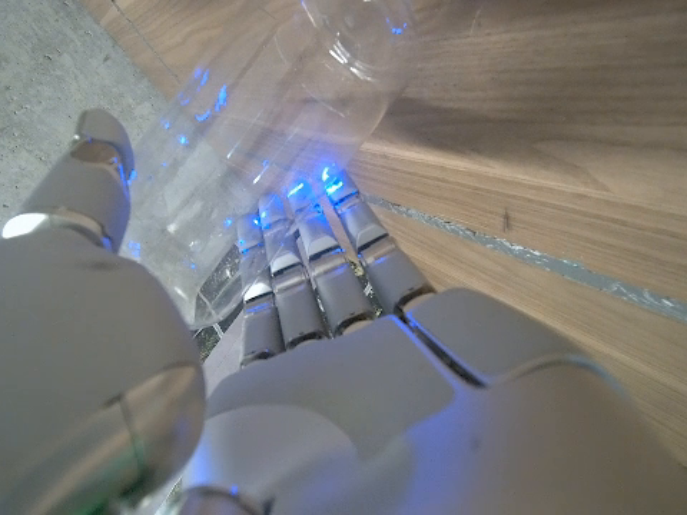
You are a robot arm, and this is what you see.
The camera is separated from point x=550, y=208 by 20.6 cm.
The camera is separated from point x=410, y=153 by 25.3 cm.
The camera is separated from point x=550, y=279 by 26.1 cm.
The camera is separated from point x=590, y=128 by 15.5 cm.
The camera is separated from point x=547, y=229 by 22.2 cm.
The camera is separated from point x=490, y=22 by 14.5 cm.
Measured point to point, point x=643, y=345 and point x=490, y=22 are 22.9 cm apart.
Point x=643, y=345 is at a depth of 25.2 cm.
